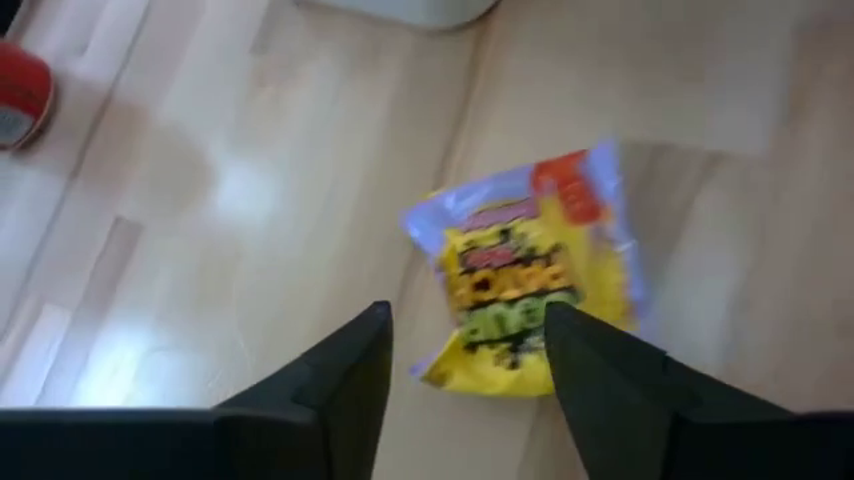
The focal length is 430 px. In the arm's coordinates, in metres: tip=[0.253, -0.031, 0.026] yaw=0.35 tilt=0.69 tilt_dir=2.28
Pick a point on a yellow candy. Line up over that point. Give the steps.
Yellow candy: at (526, 272)
Where the gripper would land: (484, 327)
Offset right in the picture ≈ 0.013 m
Offset up in the picture ≈ 0.015 m
Picture right, in the arm's axes = (cos(yaw), sin(yaw)) = (cos(0.35), sin(0.35)) = (0.939, 0.343)
Picture up, in the arm's axes = (-sin(yaw), cos(yaw)) = (-0.343, 0.939)
Move = offset right × picture right + offset up × picture up = 0.013 × (0.939, 0.343) + 0.015 × (-0.343, 0.939) = (0.007, 0.019) m
Goal = tip + move = (0.253, -0.031) + (0.007, 0.019) = (0.260, -0.012) m
Length of the move = √(0.007² + 0.019²) = 0.02025 m
Lined up before the move (within 0.02 m)? 0.02025 ≥ 0.02, so no
